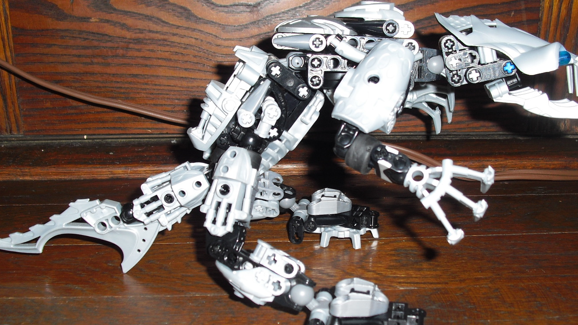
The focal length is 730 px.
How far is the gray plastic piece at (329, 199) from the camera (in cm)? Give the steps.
Edge pixels: (307, 205), (351, 202)
True size ≈ 2.5 cm
Size in the image = √((351 - 307)² + (205 - 202)²) = 44 px
Depth = focal length · true size / size in the image = 730 · 2.5 / 44 = 41.5 cm
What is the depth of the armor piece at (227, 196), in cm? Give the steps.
Edge pixels: (237, 146), (221, 236)
True size ≈ 3.8 cm
Size in the image = √((237 - 221)² + (236 - 146)²) = 91 px
Depth = focal length · true size / size in the image = 730 · 3.8 / 91 = 30.5 cm
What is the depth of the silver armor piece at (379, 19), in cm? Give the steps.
Edge pixels: (333, 15), (412, 23)
True size ≈ 3.5 cm
Size in the image = √((412 - 333)² + (23 - 15)²) = 79 px
Depth = focal length · true size / size in the image = 730 · 3.5 / 79 = 32.3 cm
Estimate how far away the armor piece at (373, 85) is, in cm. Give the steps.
Edge pixels: (396, 41), (360, 130)
True size ≈ 4.0 cm
Size in the image = √((396 - 360)² + (130 - 41)²) = 96 px
Depth = focal length · true size / size in the image = 730 · 4.0 / 96 = 30.4 cm
